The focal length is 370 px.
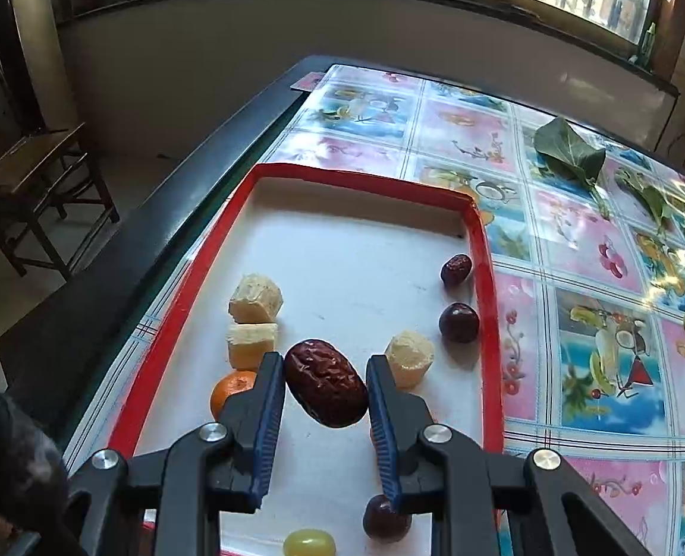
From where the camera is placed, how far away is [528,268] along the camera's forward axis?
0.970ft

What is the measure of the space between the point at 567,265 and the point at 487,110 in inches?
11.51

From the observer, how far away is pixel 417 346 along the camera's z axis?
21.1 cm

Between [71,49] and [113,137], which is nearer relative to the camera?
[71,49]

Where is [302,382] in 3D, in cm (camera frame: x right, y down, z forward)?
(-1.2, 3.3, 11.2)

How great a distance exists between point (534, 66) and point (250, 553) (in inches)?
55.83

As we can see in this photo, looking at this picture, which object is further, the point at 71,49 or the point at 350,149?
the point at 71,49

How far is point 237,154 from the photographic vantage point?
36.9cm

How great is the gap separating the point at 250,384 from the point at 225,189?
0.728 ft

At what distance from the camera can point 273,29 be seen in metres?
1.085

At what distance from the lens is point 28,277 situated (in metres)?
1.111

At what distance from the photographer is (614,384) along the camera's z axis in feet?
0.738

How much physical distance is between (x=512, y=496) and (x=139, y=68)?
1775 mm

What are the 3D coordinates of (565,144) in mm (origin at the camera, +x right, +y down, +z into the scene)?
(330, -193, 439)

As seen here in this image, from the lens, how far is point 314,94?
0.475m

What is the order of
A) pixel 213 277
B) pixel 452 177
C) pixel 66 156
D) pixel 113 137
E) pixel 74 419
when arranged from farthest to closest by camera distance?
1. pixel 113 137
2. pixel 66 156
3. pixel 452 177
4. pixel 213 277
5. pixel 74 419

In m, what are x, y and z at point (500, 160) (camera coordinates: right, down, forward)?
(0.198, -0.145, 0.412)

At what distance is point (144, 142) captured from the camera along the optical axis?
1.543 metres

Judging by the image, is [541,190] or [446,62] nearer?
[541,190]

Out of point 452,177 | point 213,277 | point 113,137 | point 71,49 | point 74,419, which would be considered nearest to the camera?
point 74,419

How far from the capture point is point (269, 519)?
16.3 cm

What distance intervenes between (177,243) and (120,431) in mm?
171

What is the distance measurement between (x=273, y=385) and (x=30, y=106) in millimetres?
1746
